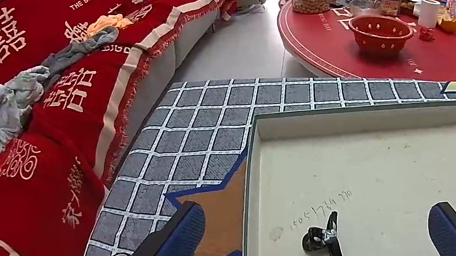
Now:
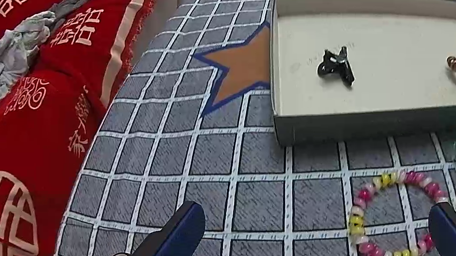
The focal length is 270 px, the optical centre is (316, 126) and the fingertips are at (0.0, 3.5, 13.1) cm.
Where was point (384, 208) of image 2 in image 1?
out of view
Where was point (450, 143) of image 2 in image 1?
out of view
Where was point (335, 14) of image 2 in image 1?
[327, 137]
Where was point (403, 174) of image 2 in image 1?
out of view
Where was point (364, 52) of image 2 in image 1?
[359, 206]
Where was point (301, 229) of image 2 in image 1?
out of view
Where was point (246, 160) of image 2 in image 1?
out of view
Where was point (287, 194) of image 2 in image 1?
out of view
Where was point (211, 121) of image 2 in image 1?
out of view
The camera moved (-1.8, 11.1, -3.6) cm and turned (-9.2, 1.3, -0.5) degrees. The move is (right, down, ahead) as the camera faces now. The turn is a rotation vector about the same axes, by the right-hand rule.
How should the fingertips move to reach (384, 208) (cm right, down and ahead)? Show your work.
Match in image 1: out of view, so can't triangulate
Depth ≈ 17.0 cm
Right of the camera ≈ 4.5 cm
Down from the camera ≈ 5.5 cm
From the fingertips = (right, down, depth) - fingertips = (4.5, 5.5, 17.0) - (0.0, 3.5, 13.1) = (4.5, 2.0, 3.9) cm
If I closed now, would that point be between the fingertips? no
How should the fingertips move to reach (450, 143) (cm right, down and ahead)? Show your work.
Match in image 1: out of view, so can't triangulate
Depth ≈ 20.5 cm
Right of the camera ≈ 11.2 cm
Down from the camera ≈ 1.4 cm
From the fingertips = (right, down, depth) - fingertips = (11.2, 1.4, 20.5) - (0.0, 3.5, 13.1) = (11.2, -2.1, 7.4) cm
If I closed now, would that point be between the fingertips? no
